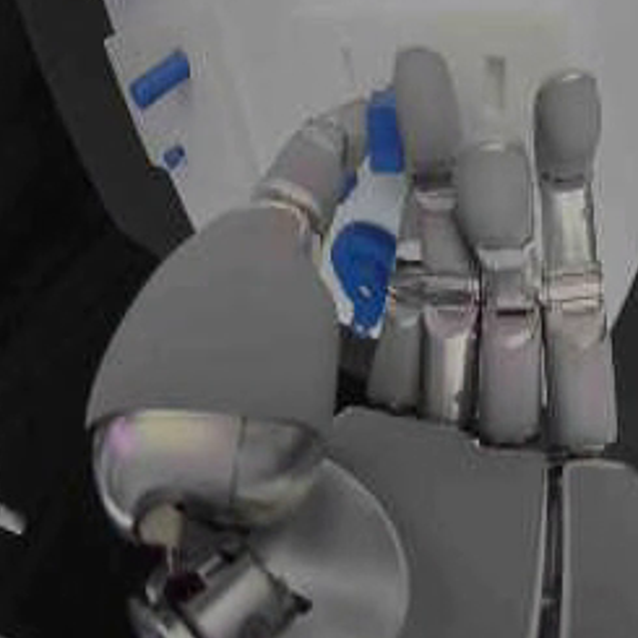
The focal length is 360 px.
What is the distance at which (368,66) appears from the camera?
13.2cm

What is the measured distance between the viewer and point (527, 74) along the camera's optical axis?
0.098 metres

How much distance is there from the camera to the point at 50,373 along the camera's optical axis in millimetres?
901

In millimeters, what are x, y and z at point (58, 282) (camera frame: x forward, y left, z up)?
(1138, 963, 53)

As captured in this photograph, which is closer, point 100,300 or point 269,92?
point 269,92

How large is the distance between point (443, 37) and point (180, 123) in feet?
0.642

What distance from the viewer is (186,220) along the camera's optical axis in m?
0.375

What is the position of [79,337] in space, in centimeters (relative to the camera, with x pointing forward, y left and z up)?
(96.1, 71.8, -7.9)

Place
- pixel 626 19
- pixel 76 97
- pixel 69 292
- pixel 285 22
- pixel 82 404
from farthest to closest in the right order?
pixel 69 292
pixel 82 404
pixel 76 97
pixel 285 22
pixel 626 19

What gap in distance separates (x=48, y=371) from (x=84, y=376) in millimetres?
168

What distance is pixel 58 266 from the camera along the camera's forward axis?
3.860 ft

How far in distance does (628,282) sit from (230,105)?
23.9 centimetres

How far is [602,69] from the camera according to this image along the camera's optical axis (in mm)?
88

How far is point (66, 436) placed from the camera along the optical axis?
783 millimetres

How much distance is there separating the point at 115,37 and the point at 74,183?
1.251 metres

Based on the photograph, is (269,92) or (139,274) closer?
(269,92)

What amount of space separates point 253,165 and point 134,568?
683 millimetres

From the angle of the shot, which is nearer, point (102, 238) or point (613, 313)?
point (613, 313)

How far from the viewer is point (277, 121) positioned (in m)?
0.191

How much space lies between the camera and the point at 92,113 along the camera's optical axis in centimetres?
37.0

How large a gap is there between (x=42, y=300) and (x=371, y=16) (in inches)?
55.74

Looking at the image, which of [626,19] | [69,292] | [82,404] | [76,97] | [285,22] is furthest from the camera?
[69,292]

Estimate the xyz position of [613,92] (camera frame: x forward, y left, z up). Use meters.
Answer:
(0.090, -0.109, 0.061)
